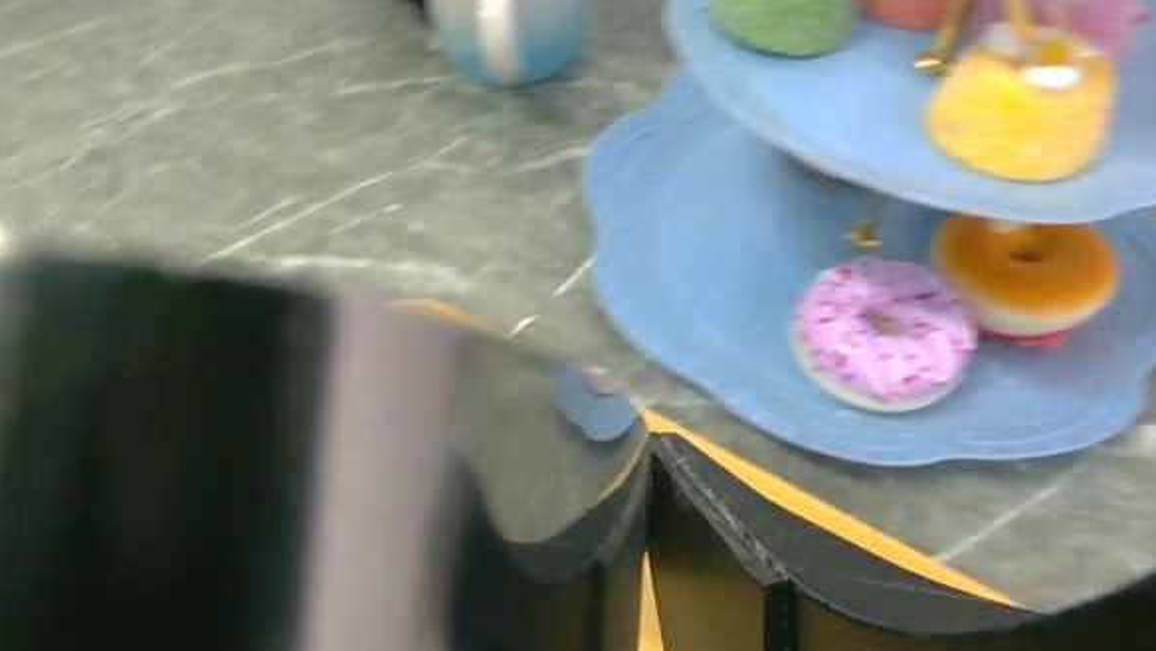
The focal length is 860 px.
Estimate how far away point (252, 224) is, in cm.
44.0
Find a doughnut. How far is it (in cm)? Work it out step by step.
Position in the image: (879, 325)
Edges: (805, 295), (962, 373)
Span in pixels = √((962 - 805)² + (373 - 295)²) = 175 px
Real span ≈ 6.6 cm
Distance from the camera = focal length · real span / span in pixels = 860 · 6.6 / 175 = 32.4 cm
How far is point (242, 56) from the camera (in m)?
0.523
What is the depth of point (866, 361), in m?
0.331
